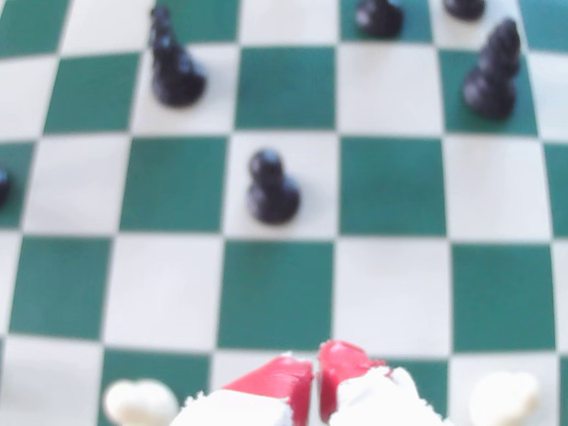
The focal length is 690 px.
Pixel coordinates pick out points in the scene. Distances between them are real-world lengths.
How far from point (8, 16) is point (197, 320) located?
0.166m

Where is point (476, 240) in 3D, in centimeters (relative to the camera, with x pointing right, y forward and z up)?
(6.4, 21.9, -0.9)

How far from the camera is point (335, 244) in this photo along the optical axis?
22.2 cm

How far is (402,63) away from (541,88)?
5.5cm

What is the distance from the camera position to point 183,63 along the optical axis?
0.233 meters

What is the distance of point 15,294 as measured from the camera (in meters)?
0.223

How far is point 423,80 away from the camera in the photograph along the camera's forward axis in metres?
0.243

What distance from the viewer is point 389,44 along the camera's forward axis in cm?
25.0

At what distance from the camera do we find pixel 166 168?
0.237 metres

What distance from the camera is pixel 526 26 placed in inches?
9.83

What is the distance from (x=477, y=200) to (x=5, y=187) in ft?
0.552

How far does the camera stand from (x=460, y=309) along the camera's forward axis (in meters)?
0.210

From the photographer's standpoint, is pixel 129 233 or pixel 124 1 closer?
pixel 129 233

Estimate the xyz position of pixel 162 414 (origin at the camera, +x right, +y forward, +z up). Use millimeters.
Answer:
(-36, 194, -60)

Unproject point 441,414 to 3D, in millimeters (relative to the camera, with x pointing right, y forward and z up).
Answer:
(49, 198, -62)

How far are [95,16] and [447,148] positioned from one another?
15.3 centimetres

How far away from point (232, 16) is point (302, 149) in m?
0.067

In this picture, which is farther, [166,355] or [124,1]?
[124,1]

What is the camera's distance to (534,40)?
0.247m

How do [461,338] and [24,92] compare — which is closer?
[461,338]

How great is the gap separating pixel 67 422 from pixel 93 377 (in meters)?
0.018
